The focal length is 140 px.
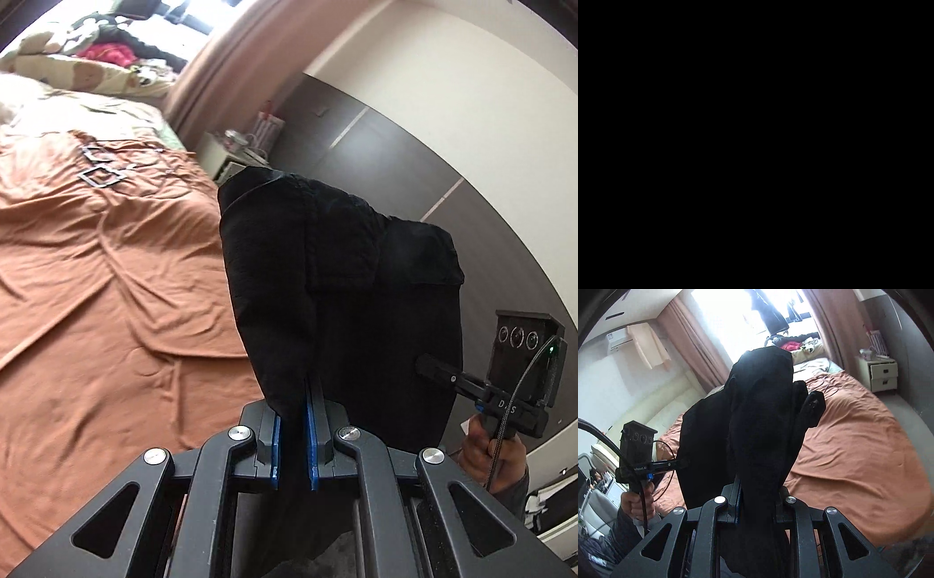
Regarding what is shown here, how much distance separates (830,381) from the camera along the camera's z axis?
1.931 feet

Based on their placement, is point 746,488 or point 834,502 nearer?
point 746,488

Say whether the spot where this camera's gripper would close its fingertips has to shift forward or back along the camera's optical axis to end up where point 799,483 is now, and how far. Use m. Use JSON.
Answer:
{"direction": "forward", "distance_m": 0.174}

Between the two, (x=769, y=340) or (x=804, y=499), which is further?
(x=769, y=340)

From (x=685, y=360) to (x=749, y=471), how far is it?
5.716ft

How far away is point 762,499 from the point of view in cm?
8.0

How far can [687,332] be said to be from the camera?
1.070 m

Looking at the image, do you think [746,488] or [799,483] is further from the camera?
[799,483]

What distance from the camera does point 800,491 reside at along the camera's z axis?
0.286 metres

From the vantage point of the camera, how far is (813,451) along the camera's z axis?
0.355 m

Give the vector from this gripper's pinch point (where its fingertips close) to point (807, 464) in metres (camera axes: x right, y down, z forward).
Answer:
(0.129, 0.024, 0.202)

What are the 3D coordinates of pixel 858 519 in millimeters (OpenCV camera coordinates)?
(188, 146, 174)

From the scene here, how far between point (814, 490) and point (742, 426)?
257 millimetres

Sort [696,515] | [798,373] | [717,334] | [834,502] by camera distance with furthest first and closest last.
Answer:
[717,334] > [798,373] > [834,502] > [696,515]

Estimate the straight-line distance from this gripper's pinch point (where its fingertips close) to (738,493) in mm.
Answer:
46

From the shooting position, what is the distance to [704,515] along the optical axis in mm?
62

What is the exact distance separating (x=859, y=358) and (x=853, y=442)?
1297mm

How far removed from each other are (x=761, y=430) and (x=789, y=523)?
56mm

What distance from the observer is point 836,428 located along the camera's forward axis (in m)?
0.381

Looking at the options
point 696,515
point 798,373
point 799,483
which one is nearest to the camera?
point 696,515

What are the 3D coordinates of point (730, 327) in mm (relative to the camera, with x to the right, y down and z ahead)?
(-343, -1566, 1458)

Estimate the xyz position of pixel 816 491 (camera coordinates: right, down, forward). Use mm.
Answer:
(130, 108, 267)

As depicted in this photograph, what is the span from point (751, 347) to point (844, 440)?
1865 mm

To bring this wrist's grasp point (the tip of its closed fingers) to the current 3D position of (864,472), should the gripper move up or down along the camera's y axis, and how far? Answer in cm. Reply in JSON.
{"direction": "down", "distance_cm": 3.5}

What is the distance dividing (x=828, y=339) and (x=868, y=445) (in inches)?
52.79

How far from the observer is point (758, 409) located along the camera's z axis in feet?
0.275

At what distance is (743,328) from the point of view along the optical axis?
4.857 feet
